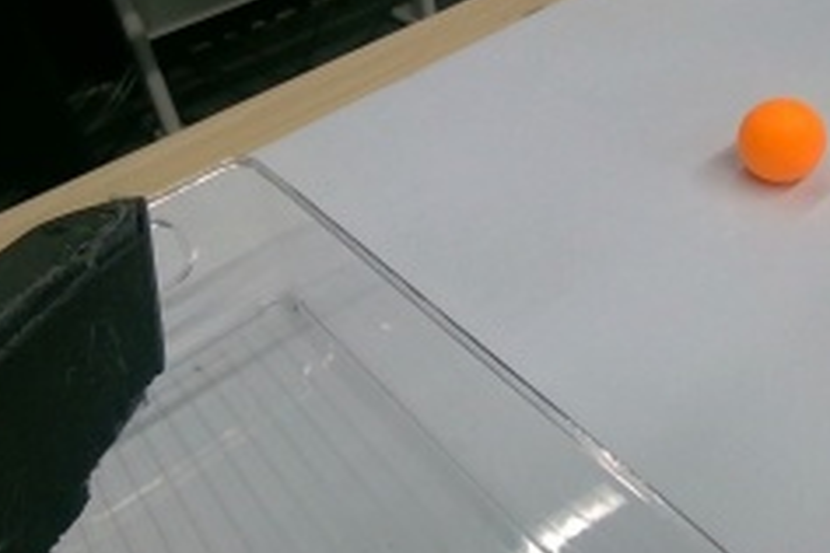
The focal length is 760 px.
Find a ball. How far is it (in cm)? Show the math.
Position in the image: (779, 145)
Edges: (737, 141), (828, 141)
Size in the image = 828 − 737 = 91 px
Actual size ≈ 4.1 cm
Distance from the camera = focal length × actual size ÷ size in the image = 760 × 4.1 ÷ 91 = 34.2 cm
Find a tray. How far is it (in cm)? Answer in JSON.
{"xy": [299, 439], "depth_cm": 28.8}
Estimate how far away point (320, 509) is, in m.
0.26
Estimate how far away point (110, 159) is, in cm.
172.4
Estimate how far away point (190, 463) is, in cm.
28.5
